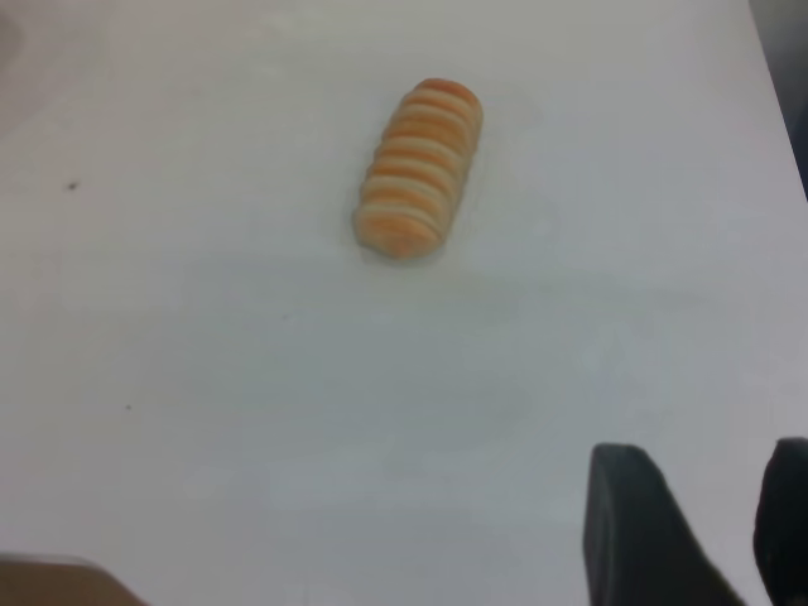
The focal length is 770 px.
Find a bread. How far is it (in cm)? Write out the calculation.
Pixel: (419, 171)
Endpoints: (375, 152), (464, 185)
Size in pixels = √((464 − 375)² + (185 − 152)²) = 95 px
Actual size ≈ 6.3 cm
Depth = focal length × actual size ÷ size in pixels = 770 × 6.3 ÷ 95 = 51.1 cm
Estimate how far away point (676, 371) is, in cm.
47.2
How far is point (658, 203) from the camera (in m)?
0.535
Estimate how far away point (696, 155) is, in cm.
55.8
